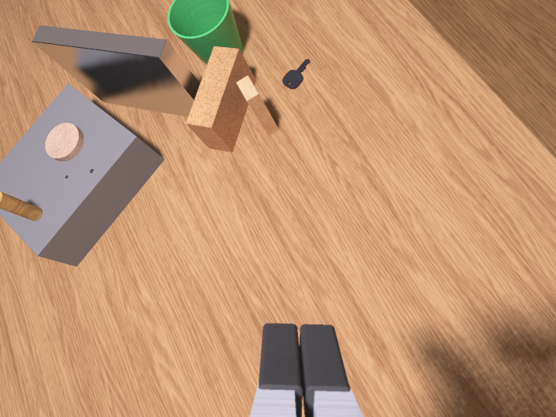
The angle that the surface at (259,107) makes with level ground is 90 degrees.
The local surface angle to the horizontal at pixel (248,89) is 0 degrees.
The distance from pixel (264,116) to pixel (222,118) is 53 millimeters.
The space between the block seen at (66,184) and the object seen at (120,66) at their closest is 12 millimeters.
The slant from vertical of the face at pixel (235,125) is 0 degrees.
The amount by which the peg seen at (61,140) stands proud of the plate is 10 millimeters.
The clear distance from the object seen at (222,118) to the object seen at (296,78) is 39 millimeters.
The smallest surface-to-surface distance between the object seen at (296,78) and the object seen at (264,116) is 44 millimeters.
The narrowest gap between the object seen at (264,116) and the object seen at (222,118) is 22 millimeters.
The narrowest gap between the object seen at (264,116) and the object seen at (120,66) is 68 millimeters.
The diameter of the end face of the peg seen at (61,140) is 50 millimeters.
